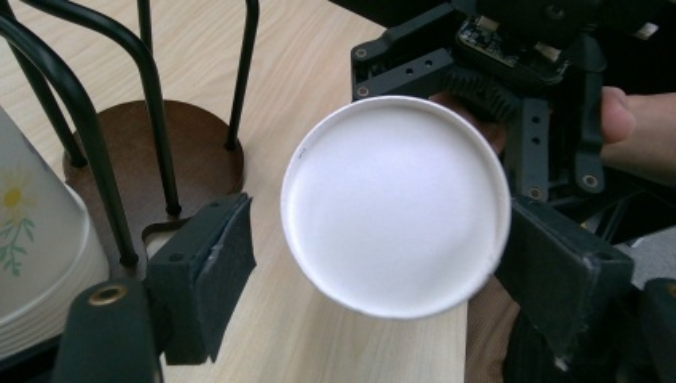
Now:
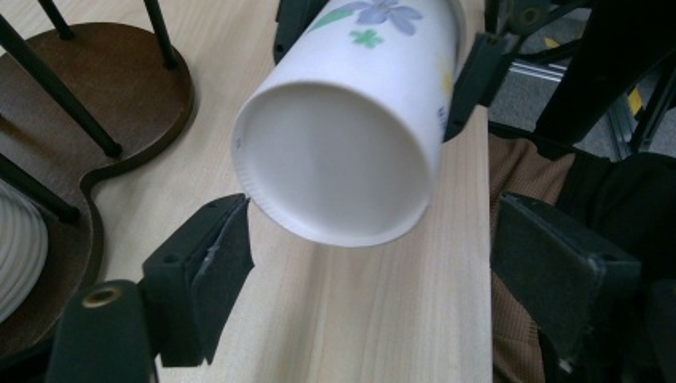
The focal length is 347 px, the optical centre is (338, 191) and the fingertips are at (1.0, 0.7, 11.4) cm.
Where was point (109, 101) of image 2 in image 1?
[176, 167]
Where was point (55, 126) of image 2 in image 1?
[129, 180]
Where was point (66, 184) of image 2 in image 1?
[131, 232]
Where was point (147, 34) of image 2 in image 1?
[214, 117]
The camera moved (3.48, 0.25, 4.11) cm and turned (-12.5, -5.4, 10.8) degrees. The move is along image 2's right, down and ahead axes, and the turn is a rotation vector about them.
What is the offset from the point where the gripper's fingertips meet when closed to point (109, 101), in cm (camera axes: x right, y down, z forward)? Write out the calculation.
Match in image 1: (176, 167)
Lens distortion: small
With the camera's turn undone = (176, 167) rotated by (12.5, 5.4, -10.8) degrees = (201, 120)
Shift in x = 201 − 109 = 92 px
Pixels from centre = 201 − 338 = -137 px
Depth = (focal length × move right − pixels from centre × move ahead) ÷ shift = (347 × 3.48 − (-137) × 4.11) ÷ 92 = (1207.56 − (-563.07)) ÷ 92 = 1770.63 ÷ 92 = 19.2 cm
Right of the camera ≈ -12.8 cm
Down from the camera ≈ -5.1 cm
From the fingertips = (right, down, depth) − fingertips = (-12.8, -5.1, 19.2) − (1.0, 0.7, 11.4) = (-13.8, -5.8, 7.8) cm
Is that point where the fingertips would close? no
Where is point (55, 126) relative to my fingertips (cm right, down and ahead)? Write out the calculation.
Match in image 1: (129, 180)
Lens distortion: small
With the camera's turn undone = (129, 180) rotated by (12.5, 5.4, -10.8) degrees = (162, 141)
Shift in x = 162 − 55 = 107 px
Pixels from centre = 162 − 338 = -176 px
Depth = (focal length × move right − pixels from centre × move ahead) ÷ shift = (347 × 3.48 − (-176) × 4.11) ÷ 107 = (1207.56 − (-723.36)) ÷ 107 = 1930.92 ÷ 107 = 18.0 cm
Right of the camera ≈ -14.9 cm
Down from the camera ≈ -3.4 cm
From the fingertips = (right, down, depth) − fingertips = (-14.9, -3.4, 18.0) − (1.0, 0.7, 11.4) = (-15.9, -4.1, 6.6) cm
Is that point where the fingertips would close? no
